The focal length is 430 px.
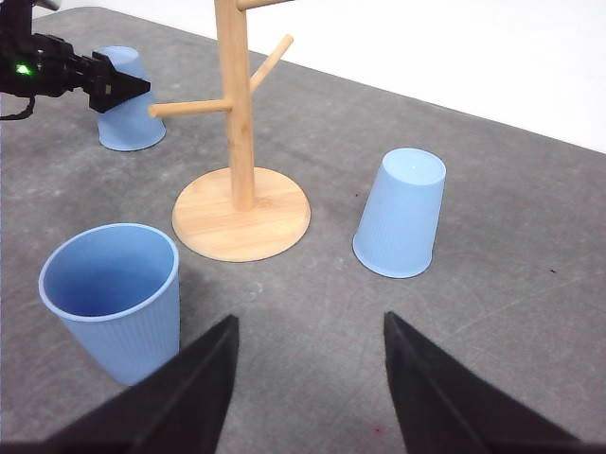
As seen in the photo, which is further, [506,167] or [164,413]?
[506,167]

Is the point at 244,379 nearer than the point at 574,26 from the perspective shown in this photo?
Yes

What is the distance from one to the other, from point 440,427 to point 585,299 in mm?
417

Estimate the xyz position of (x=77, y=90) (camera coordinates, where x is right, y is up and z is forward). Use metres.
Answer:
(-0.362, 0.210, 0.666)

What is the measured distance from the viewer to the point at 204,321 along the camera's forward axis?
1.239 feet

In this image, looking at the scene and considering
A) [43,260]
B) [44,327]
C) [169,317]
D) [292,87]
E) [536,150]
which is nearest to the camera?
[169,317]

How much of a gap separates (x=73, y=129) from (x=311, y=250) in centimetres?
38.7

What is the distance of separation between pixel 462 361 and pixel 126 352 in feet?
0.87

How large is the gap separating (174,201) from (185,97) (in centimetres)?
25.3

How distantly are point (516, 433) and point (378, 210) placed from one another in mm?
332

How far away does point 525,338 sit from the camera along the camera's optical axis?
1.259ft

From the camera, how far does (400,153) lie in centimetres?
39.2

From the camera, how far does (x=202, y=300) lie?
394 millimetres

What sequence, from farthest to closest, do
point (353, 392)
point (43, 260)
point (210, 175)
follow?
point (210, 175), point (43, 260), point (353, 392)

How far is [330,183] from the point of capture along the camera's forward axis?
1.748 feet

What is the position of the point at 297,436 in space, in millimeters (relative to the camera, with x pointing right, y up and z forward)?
(-10, -153, 312)

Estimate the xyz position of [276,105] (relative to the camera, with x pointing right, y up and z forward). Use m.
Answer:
(-0.054, 0.189, 0.671)

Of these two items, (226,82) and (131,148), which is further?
(131,148)

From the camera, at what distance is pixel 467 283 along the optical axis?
42.6cm

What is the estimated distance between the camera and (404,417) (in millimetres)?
104

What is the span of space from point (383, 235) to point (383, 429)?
166 millimetres

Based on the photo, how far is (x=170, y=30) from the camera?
87.2 cm

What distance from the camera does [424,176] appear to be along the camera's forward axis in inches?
14.47
